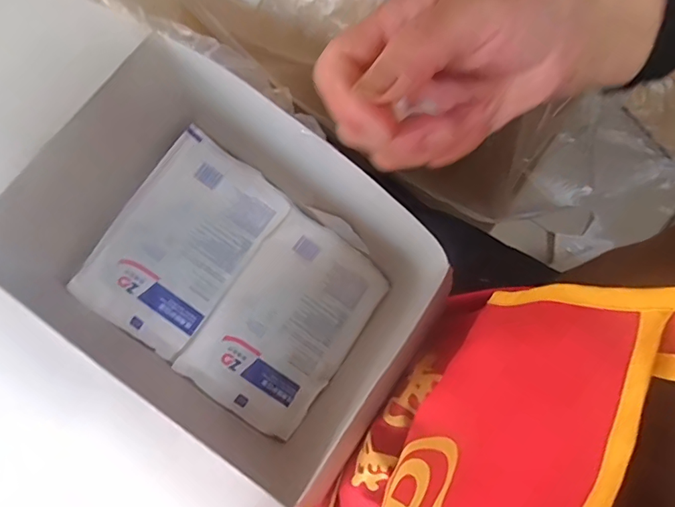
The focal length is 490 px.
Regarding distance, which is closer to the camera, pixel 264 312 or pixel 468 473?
pixel 468 473

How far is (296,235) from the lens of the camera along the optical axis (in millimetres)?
486

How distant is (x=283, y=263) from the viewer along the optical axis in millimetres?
476

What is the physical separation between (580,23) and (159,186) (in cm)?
37.5

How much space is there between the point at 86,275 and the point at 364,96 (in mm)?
363

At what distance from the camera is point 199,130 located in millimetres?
480

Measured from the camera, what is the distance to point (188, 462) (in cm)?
30.7

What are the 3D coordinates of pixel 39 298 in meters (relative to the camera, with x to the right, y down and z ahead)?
(-0.260, 0.040, 0.427)

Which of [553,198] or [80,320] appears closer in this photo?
[80,320]

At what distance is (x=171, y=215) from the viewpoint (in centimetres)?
46.9

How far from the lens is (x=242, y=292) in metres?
0.460

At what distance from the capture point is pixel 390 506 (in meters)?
0.258

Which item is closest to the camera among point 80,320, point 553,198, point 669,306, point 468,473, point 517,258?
point 669,306

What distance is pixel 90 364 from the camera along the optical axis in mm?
300

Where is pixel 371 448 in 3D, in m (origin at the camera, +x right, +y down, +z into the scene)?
(0.023, 0.132, 0.331)

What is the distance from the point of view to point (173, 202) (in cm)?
47.1

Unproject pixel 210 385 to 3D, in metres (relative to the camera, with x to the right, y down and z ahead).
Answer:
(-0.117, 0.121, 0.449)

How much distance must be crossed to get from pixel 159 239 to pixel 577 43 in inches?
14.88

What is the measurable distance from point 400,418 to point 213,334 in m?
0.197

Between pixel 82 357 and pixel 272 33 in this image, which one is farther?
pixel 272 33

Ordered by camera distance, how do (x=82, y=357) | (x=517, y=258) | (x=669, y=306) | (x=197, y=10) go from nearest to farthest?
1. (x=669, y=306)
2. (x=82, y=357)
3. (x=517, y=258)
4. (x=197, y=10)

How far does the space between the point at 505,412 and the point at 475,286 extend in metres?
0.267

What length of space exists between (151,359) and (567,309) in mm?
372
